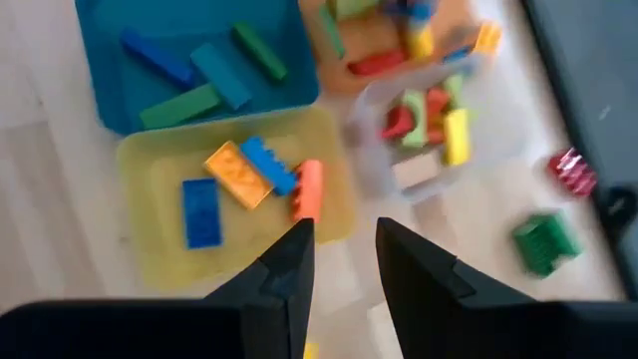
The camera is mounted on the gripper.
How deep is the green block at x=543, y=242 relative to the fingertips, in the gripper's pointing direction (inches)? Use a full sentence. Moving straight along its axis, the tool tip reaches the level of the green block at x=543, y=242 after 10.4 inches.
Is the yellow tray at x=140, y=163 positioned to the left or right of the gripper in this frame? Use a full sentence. Relative to the end effector, the yellow tray at x=140, y=163 falls on the left.
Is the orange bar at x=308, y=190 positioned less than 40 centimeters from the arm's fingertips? yes
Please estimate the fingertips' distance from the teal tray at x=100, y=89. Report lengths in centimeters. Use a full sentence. The teal tray at x=100, y=89 sits 28.4 centimeters from the gripper's fingertips.
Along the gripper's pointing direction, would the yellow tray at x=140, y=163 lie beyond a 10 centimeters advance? yes
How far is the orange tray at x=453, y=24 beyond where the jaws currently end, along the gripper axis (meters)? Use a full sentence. For the fingertips to be even with the orange tray at x=453, y=24, the arm must advance 0.352 meters.
